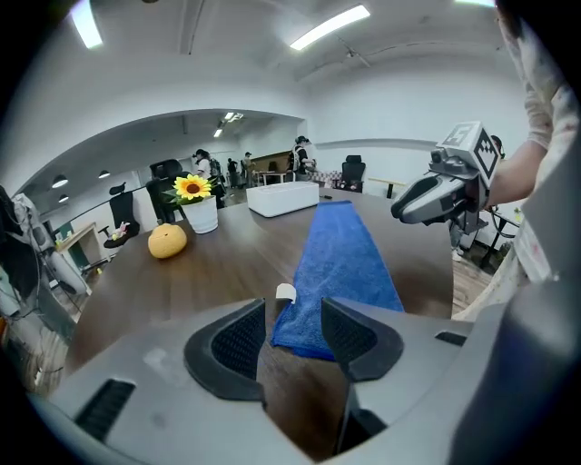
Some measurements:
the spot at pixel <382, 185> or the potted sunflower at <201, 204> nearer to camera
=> potted sunflower at <201, 204>
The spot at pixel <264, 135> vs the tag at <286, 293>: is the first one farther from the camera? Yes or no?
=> Yes
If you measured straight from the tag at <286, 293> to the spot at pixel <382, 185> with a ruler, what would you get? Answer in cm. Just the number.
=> 288.4
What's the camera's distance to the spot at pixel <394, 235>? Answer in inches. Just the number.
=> 12.0
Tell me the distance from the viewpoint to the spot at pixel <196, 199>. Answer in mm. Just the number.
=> 311
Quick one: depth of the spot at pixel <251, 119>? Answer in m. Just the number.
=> 4.181
